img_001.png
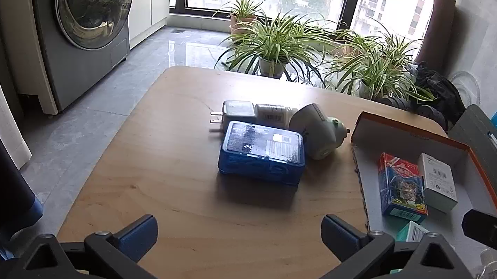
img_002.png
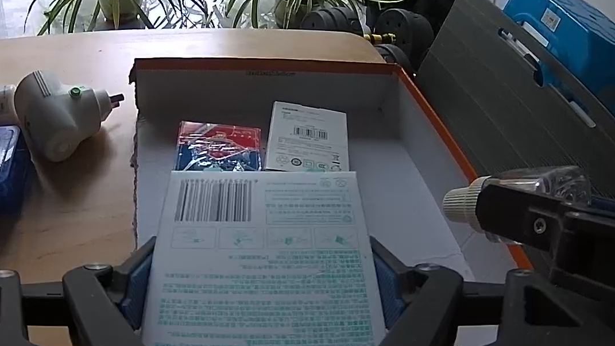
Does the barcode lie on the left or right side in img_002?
Left

